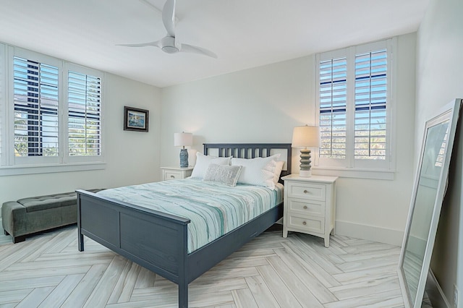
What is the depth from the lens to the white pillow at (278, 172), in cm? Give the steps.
Edge pixels: (278, 160), (275, 184)
Real size across the view ≈ 36.0 cm
Size in pixels = sqrt((278 - 275)^2 + (184 - 160)^2) = 24 px
Focal length ≈ 220 px
Distance from the camera = focal length * real size / size in pixels = 220 * 36.0 / 24 = 330.0 cm
